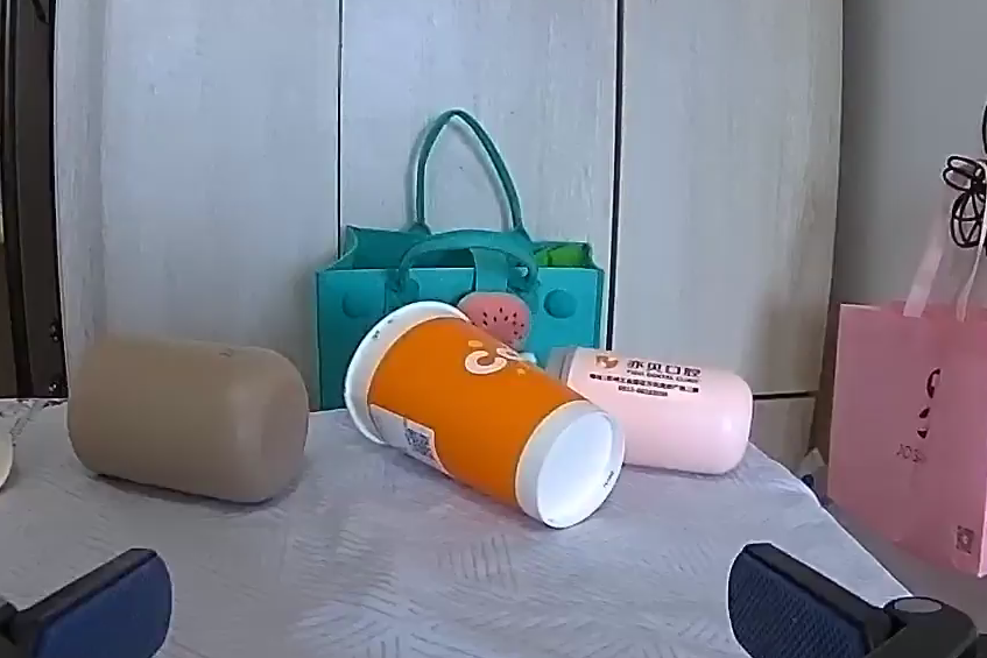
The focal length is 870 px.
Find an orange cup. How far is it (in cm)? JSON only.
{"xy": [481, 427], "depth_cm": 40.2}
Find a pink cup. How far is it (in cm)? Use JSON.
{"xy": [656, 410], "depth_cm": 44.7}
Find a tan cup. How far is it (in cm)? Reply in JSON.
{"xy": [188, 418], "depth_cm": 38.5}
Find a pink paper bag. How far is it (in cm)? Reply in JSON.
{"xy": [936, 433], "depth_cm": 82.6}
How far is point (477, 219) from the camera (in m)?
1.050
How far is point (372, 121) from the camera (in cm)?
101.3
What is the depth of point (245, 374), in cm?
39.2
